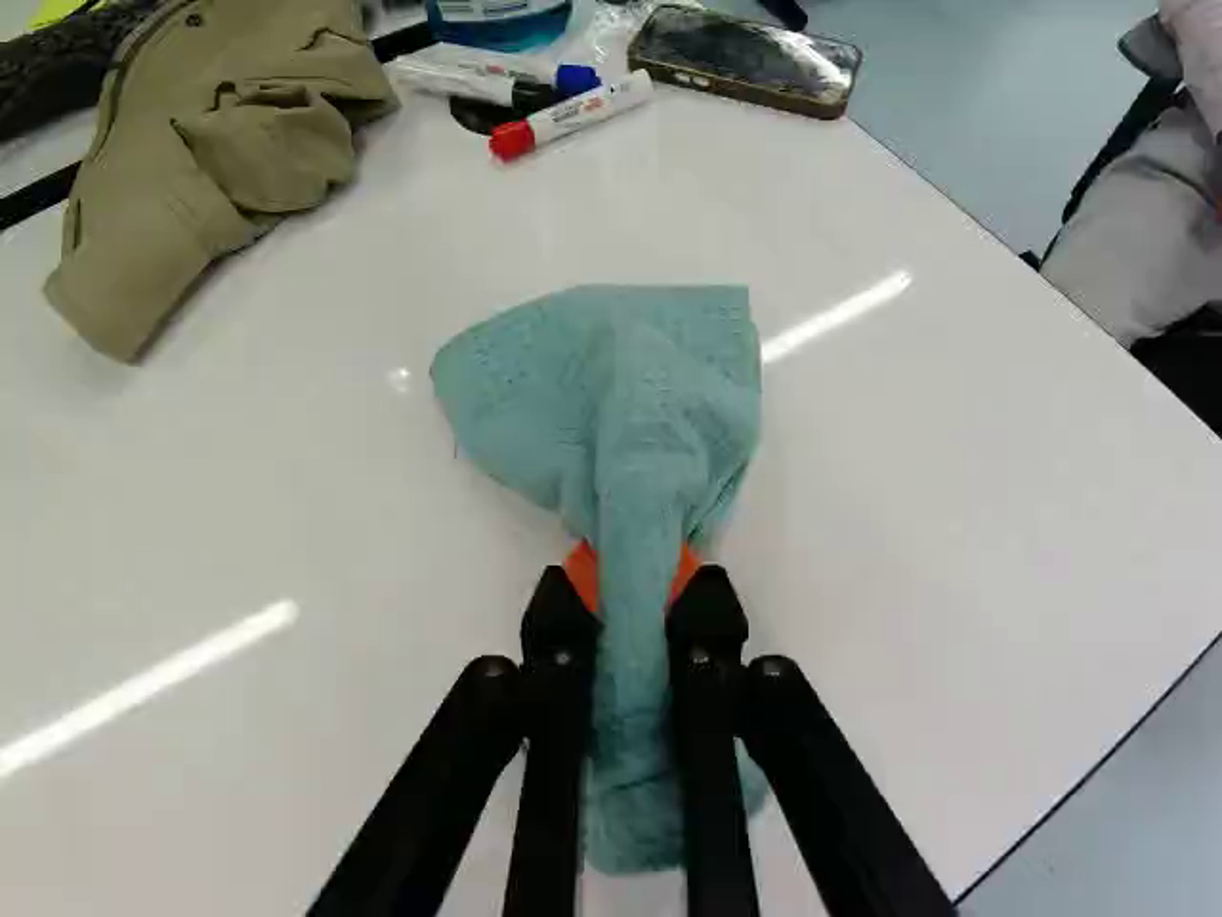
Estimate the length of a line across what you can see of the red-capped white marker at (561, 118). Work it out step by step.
Physical size ≈ 12.1 cm
Edges: (491, 149), (650, 80)
Apparent size = sqrt((650 - 491)^2 + (149 - 80)^2) = 173 px
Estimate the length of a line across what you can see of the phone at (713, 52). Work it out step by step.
Physical size ≈ 16.2 cm
Edges: (636, 35), (853, 85)
Apparent size = sqrt((853 - 636)^2 + (85 - 35)^2) = 223 px
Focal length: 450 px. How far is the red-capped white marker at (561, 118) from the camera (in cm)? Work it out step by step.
Depth = focal length * physical size / apparent size = 450 * 12.1 / 173 = 31.5 cm
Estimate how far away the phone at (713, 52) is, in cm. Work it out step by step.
Depth = focal length * physical size / apparent size = 450 * 16.2 / 223 = 32.7 cm
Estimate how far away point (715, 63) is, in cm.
32.1
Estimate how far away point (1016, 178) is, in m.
1.401
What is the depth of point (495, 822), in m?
0.173
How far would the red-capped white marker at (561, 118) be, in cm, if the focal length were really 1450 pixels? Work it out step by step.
Depth = focal length * physical size / apparent size = 1450 * 12.1 / 173 = 101.4 cm
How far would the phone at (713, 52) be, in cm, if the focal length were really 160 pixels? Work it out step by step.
Depth = focal length * physical size / apparent size = 160 * 16.2 / 223 = 11.6 cm
